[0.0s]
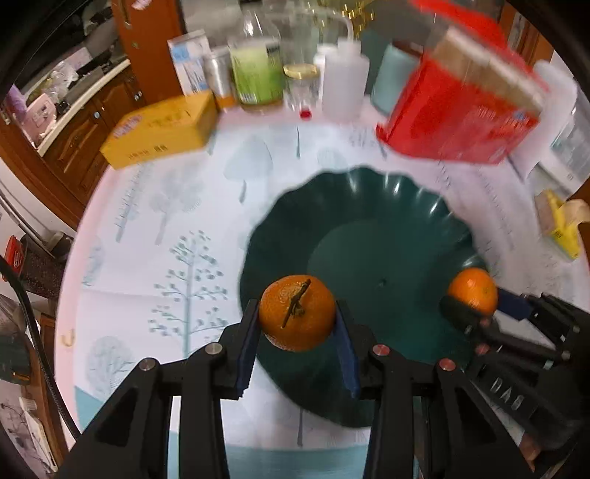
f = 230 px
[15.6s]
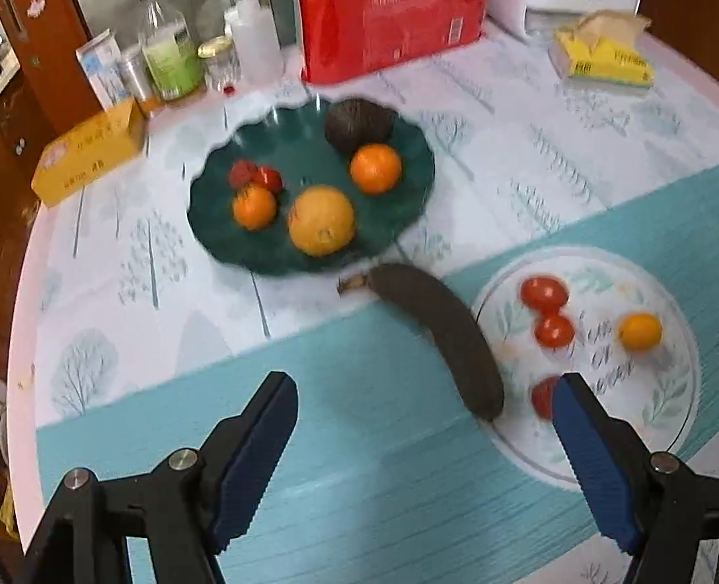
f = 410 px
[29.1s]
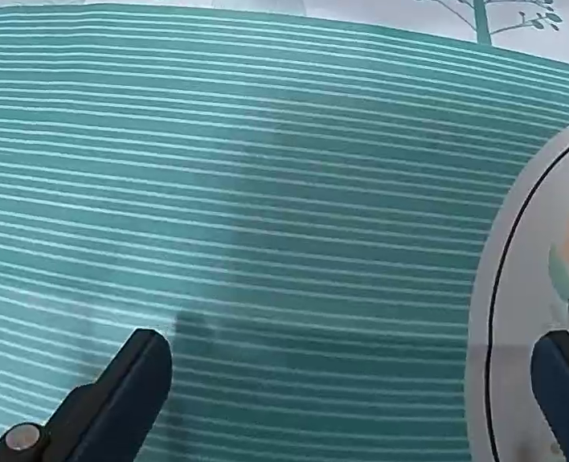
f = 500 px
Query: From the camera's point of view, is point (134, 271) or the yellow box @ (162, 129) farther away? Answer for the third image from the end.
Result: Comparing point (134, 271) and the yellow box @ (162, 129), the more distant object is the yellow box @ (162, 129).
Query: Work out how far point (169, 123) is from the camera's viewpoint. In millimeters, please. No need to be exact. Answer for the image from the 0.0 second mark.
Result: The estimated depth of point (169, 123) from the camera is 239 mm.
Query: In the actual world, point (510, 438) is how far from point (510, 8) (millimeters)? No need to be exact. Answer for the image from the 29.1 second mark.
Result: Measured point to point, point (510, 438) and point (510, 8) are 164 mm apart.
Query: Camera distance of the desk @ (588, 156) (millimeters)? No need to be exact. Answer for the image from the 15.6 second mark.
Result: The distance between the camera and the desk @ (588, 156) comes out to 375 mm.
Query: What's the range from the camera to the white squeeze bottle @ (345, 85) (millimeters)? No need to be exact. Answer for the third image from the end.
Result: From where the picture was taken, the white squeeze bottle @ (345, 85) is about 246 mm away.
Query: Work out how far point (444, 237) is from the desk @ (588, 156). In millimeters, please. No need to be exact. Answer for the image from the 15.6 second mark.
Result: The distance of point (444, 237) from the desk @ (588, 156) is about 203 mm.
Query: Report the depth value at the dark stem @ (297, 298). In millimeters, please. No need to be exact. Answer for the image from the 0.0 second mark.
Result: The camera is separated from the dark stem @ (297, 298) by 102 mm.
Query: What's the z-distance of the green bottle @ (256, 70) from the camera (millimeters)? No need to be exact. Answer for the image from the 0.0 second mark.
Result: The distance between the camera and the green bottle @ (256, 70) comes out to 234 mm.
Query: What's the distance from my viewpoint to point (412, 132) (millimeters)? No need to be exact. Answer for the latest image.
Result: Along the camera's viewing axis, point (412, 132) is 155 mm out.
